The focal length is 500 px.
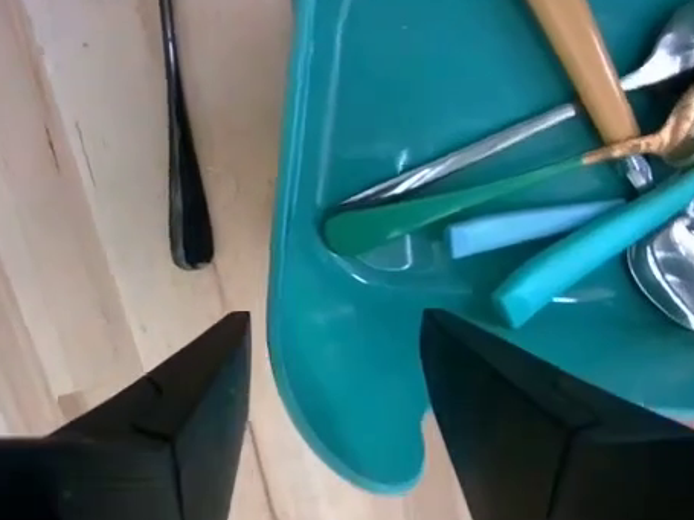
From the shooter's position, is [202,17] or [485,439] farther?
[202,17]

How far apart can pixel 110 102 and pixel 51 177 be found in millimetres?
41

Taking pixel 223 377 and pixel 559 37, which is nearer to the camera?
pixel 223 377

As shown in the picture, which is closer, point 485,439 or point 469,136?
point 485,439

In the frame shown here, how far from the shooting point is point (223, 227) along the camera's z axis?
0.216m

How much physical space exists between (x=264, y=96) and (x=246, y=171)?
0.105 feet

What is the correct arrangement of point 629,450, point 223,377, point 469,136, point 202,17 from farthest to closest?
point 469,136
point 202,17
point 223,377
point 629,450

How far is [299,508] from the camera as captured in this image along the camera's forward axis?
25.8 centimetres

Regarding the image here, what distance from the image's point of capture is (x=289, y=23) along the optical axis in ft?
0.651

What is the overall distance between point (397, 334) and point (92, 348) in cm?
13.9

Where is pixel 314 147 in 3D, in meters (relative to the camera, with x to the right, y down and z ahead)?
(-0.014, -0.047, 0.205)

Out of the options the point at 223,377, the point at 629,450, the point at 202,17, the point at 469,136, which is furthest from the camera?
the point at 469,136

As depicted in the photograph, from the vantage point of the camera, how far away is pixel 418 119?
211 mm

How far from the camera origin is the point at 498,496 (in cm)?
7.9

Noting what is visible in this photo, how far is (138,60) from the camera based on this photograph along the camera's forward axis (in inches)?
7.55

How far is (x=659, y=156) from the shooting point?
21.8 centimetres

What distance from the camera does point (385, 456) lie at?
13.1 centimetres

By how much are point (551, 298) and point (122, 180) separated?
0.614 ft

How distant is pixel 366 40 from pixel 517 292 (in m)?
0.119

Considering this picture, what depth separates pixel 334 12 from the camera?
0.196m

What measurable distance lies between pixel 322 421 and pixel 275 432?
130 millimetres

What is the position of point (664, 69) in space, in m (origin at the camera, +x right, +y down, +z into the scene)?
(0.129, -0.078, 0.213)

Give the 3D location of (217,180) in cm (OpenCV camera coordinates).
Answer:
(-5.6, -3.4, 21.0)
